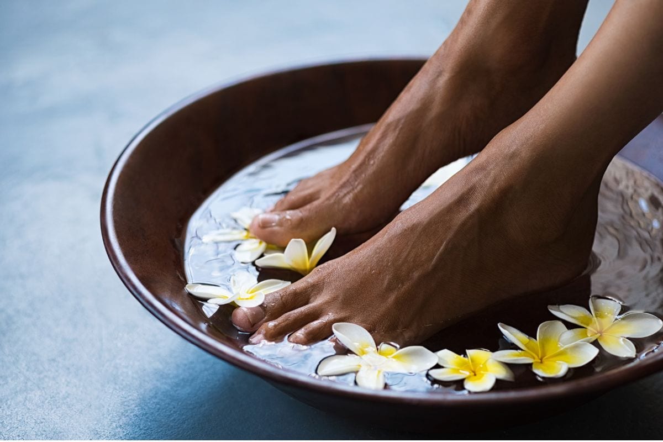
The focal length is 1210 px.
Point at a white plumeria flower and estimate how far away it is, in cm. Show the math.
Position in the image: (373, 358)
Edges: (322, 359), (435, 363)
Size in pixels = sqrt((435 - 322)**2 + (363 - 359)**2) = 113 px
Physical size ~ 6.5 cm
Depth = focal length * physical size / size in pixels = 1210 * 6.5 / 113 = 69.6 cm
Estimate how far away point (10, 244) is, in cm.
94.0
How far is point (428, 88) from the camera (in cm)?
84.2
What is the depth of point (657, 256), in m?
0.802
